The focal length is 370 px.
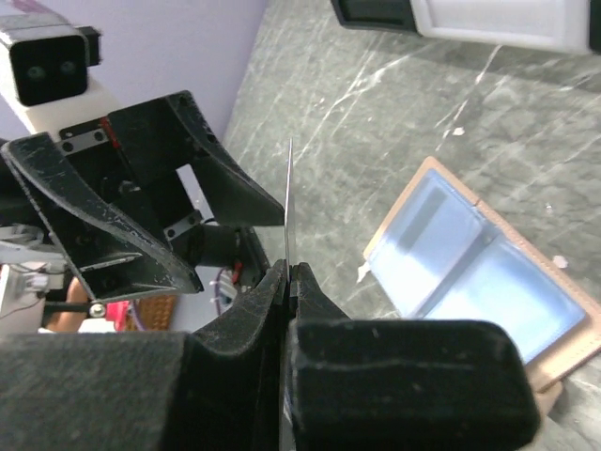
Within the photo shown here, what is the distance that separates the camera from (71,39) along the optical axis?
0.672 feet

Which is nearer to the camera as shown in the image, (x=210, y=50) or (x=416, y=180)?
(x=416, y=180)

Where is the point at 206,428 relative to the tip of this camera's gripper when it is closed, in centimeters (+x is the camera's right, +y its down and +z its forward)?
(-0.7, 0.3, -11.4)

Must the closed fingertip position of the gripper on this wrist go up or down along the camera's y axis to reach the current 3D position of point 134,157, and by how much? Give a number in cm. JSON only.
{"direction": "up", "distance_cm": 5.7}

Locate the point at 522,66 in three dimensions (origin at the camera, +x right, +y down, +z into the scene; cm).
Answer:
(13.5, -9.8, 22.9)

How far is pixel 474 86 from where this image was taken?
256 mm

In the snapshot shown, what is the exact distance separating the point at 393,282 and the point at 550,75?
168 mm

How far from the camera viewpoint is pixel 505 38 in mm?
205

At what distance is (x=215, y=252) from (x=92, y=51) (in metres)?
0.335

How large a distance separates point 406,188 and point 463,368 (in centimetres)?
27.1

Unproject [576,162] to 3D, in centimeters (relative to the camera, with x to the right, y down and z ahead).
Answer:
(14.4, -3.3, 19.6)

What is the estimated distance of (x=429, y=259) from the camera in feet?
0.850

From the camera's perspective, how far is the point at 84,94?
230mm

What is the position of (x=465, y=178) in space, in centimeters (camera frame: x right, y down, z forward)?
(10.8, -3.1, 25.2)

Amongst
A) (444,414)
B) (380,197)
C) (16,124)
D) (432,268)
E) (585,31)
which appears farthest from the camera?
(16,124)

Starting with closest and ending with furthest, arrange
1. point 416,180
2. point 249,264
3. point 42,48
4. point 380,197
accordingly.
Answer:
point 42,48 → point 416,180 → point 380,197 → point 249,264

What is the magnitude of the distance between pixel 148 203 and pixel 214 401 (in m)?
0.219

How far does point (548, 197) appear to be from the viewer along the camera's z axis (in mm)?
205

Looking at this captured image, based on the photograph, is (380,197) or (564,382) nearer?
(564,382)

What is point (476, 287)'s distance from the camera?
0.230 m

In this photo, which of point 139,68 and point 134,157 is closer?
point 134,157

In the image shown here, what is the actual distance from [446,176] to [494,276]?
0.081 m

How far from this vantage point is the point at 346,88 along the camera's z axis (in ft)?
1.286

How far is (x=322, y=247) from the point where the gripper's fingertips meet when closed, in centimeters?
23.9

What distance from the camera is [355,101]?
374 mm

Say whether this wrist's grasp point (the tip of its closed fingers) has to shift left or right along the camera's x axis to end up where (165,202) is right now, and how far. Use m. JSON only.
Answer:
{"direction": "left", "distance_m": 0.092}

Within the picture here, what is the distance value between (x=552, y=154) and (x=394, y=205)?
0.118 m
